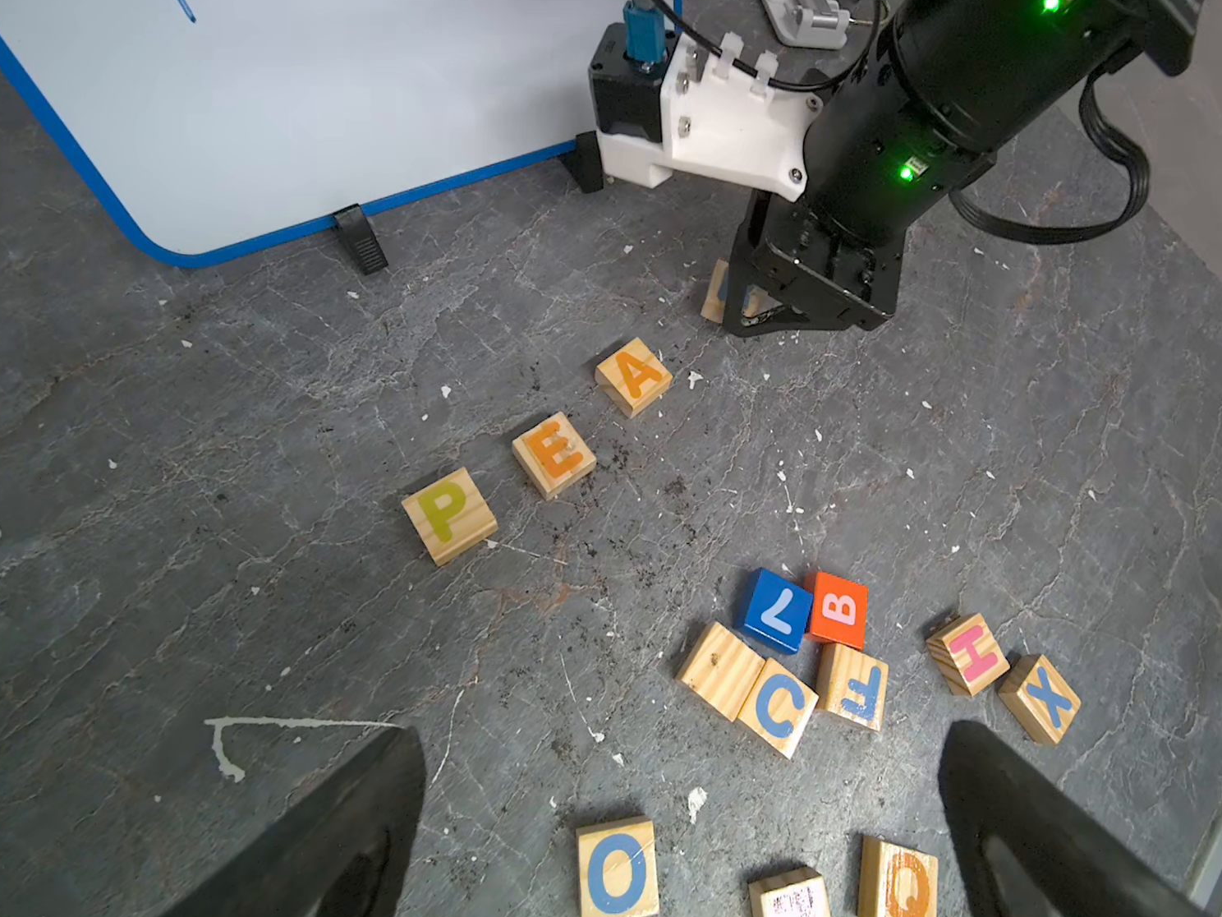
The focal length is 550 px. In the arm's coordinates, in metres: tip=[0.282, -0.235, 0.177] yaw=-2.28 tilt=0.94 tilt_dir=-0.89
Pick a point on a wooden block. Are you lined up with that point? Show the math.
Wooden block: at (447, 509)
Spot straight below the gripper: (593, 746)
Offset right in the picture ~ -0.072 m
Offset up in the picture ~ 0.088 m
Picture right, in the arm's axes = (cos(yaw), sin(yaw)) = (cos(-2.28), sin(-2.28)) = (-0.651, -0.759)
Picture up, in the arm's axes = (-sin(yaw), cos(yaw)) = (0.759, -0.651)
Move = offset right * picture right + offset up * picture up = -0.072 * (-0.651, -0.759) + 0.088 * (0.759, -0.651) = (0.114, -0.003) m
New position = tip + move = (0.282, -0.235) + (0.114, -0.003) = (0.396, -0.238) m
Distance to move = sqrt(0.114**2 + (-0.003)**2) = 0.114 m
Lined up (within 0.02 m)? 0.114 >= 0.02, so no
